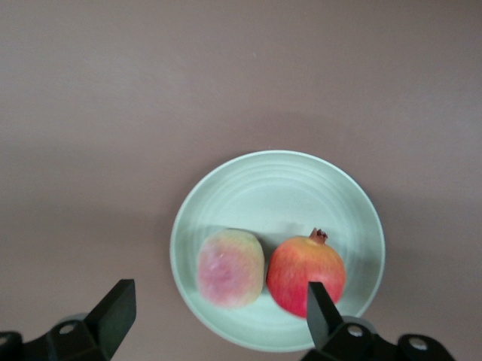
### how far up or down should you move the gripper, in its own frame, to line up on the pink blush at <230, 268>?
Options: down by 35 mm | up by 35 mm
down by 35 mm

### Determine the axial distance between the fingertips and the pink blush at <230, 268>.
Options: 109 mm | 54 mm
109 mm

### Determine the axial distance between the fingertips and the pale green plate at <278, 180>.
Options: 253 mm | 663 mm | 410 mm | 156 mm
156 mm

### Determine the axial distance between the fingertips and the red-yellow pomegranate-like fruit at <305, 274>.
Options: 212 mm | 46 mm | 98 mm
98 mm

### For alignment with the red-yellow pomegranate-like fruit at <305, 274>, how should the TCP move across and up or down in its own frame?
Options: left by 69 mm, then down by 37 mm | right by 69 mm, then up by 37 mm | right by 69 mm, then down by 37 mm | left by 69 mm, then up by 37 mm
right by 69 mm, then down by 37 mm

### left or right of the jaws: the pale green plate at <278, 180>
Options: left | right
right

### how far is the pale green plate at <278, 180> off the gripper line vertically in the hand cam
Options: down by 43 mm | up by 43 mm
up by 43 mm

